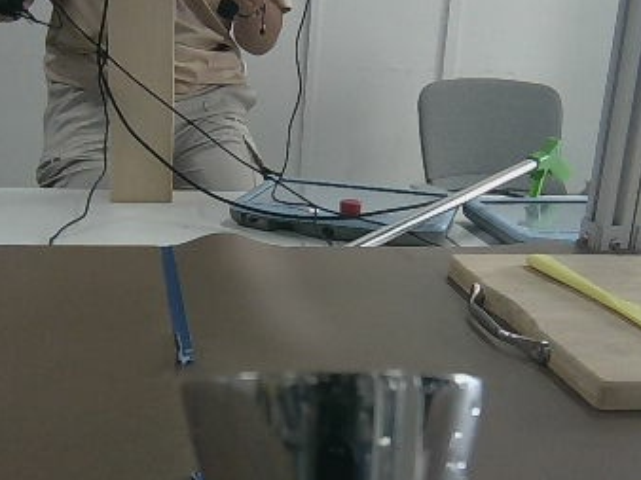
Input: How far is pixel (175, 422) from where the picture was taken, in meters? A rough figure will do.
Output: Estimated at 0.43 m.
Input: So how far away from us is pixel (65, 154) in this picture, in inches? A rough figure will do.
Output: Its depth is about 63 in.
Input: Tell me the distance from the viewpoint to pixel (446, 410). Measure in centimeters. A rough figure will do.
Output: 12 cm from the camera.
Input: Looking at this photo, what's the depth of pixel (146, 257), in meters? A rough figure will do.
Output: Close to 0.69 m.
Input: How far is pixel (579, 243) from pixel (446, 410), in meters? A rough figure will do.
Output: That's roughly 0.70 m.
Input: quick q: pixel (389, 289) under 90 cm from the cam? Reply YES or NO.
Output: YES
